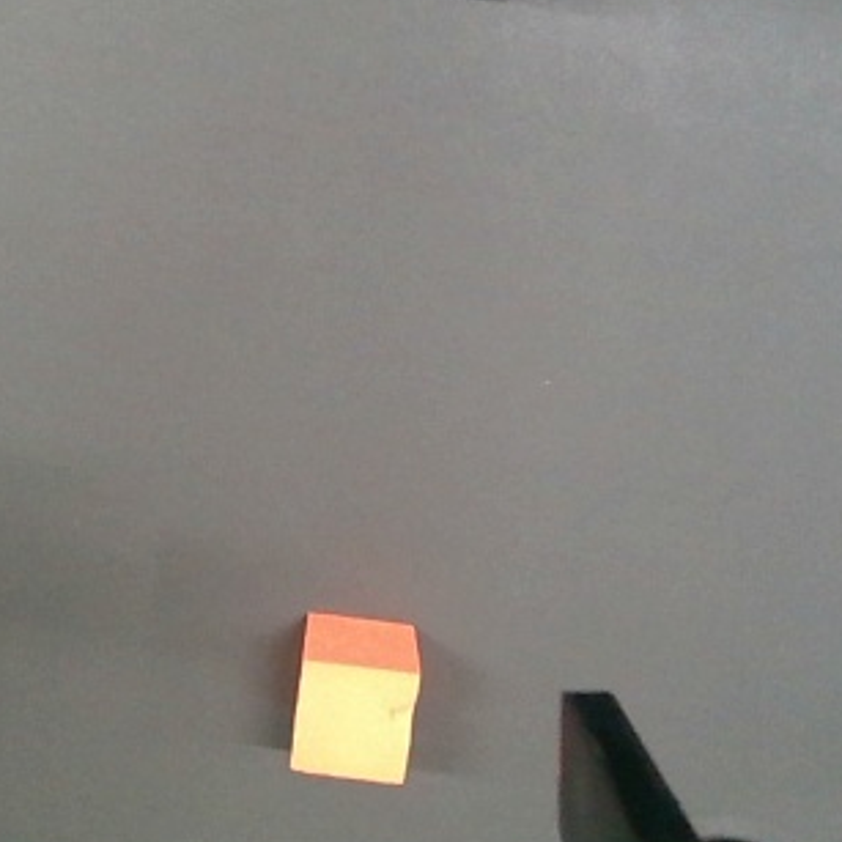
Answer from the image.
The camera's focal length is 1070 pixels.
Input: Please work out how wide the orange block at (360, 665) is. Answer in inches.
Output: 2.2 inches
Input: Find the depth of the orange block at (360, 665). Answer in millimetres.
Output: 539 millimetres
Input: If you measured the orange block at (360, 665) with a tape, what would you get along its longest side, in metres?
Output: 0.081 metres
